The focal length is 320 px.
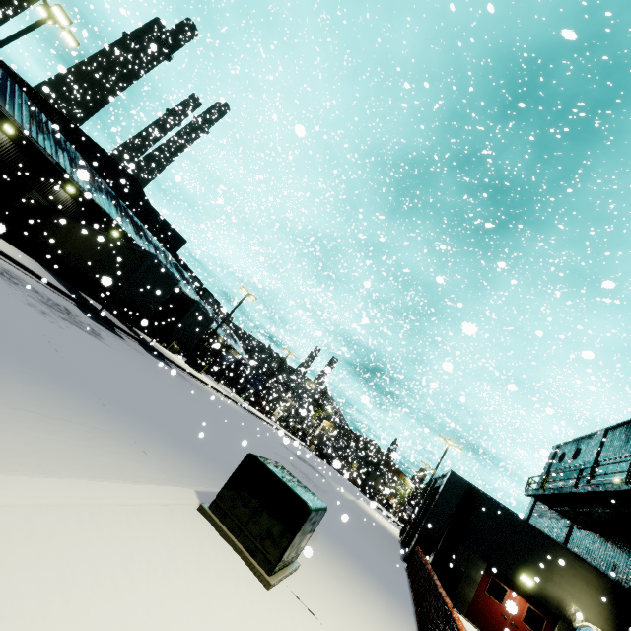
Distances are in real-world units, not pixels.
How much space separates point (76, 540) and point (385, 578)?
982 centimetres

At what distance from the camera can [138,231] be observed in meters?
28.8

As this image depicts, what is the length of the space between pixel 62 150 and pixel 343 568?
2937cm

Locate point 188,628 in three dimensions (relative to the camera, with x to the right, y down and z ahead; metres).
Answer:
(-1.06, 2.63, 2.65)

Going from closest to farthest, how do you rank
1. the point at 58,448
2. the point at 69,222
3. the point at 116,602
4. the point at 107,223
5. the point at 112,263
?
the point at 116,602
the point at 58,448
the point at 112,263
the point at 69,222
the point at 107,223

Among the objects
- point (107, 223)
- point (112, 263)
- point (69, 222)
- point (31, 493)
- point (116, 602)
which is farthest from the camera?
point (107, 223)

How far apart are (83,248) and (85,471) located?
772 inches

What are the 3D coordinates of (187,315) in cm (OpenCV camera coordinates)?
(-870, 3, 2150)

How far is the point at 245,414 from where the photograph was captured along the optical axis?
31766 mm

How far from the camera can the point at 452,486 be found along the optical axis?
16.3 metres

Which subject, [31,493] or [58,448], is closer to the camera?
[31,493]

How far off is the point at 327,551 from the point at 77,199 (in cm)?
3192

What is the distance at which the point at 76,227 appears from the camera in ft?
67.3

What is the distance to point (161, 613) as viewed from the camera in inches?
102

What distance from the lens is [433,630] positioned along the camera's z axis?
6258mm

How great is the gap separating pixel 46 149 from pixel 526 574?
3455 centimetres

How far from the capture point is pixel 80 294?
2053 centimetres

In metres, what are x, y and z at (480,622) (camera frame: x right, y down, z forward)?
(7.25, 13.49, 13.86)

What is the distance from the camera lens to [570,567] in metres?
14.1

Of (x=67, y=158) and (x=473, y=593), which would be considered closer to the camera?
(x=473, y=593)

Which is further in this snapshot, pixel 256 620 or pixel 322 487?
pixel 322 487

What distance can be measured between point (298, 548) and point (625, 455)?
80.8 ft

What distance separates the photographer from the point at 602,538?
57.0 feet
